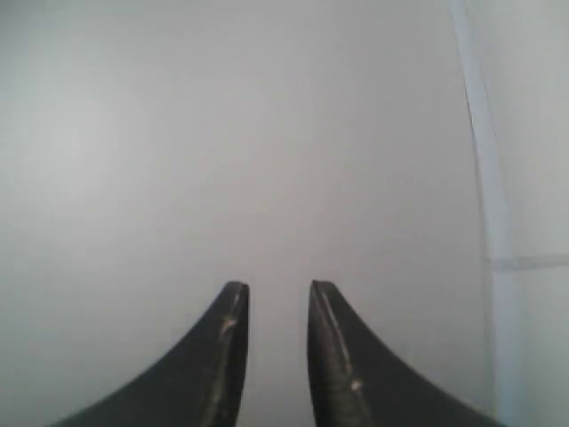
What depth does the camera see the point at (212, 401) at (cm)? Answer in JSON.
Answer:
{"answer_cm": 6.7}
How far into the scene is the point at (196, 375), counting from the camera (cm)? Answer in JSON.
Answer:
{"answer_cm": 7.3}
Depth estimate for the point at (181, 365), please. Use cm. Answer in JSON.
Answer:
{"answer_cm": 7.6}
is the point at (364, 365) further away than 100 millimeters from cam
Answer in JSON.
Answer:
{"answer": false}
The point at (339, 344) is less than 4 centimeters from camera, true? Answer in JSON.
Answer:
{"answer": false}
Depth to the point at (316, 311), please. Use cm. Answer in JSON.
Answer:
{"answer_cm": 10.2}
